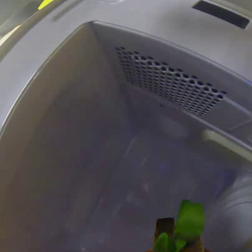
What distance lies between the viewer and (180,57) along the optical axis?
0.094 m

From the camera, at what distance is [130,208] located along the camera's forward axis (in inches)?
10.42

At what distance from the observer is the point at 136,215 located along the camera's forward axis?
0.261 meters

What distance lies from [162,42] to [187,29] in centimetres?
1.4

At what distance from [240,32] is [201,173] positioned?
0.228 meters

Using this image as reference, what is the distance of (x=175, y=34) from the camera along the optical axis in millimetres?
88

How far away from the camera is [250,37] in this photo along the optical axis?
78mm

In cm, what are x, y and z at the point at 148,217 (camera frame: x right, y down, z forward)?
(2.7, 14.7, 25.8)

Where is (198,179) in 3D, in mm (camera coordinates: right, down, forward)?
(100, 83, 258)

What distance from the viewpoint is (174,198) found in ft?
0.848

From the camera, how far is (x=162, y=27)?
89mm

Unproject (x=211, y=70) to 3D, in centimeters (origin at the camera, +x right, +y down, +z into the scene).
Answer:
(3.9, -3.3, 9.0)

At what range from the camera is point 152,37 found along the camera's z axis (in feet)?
0.300

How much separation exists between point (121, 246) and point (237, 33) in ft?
1.038

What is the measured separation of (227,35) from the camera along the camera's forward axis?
8.1cm
